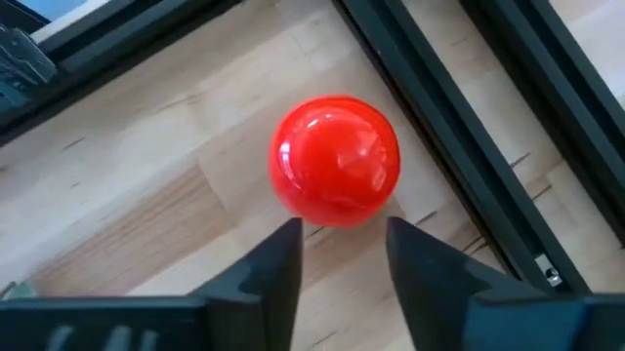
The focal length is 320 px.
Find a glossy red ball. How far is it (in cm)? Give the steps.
Position in the image: (334, 161)
Edges: (269, 161), (399, 161)
Size in the image = 399 − 269 = 130 px
Real size ≈ 5.3 cm
Distance from the camera = focal length × real size / size in the image = 320 × 5.3 / 130 = 13.0 cm
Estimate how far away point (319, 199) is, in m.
0.12
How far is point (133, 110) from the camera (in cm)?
16.4
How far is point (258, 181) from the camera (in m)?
0.16
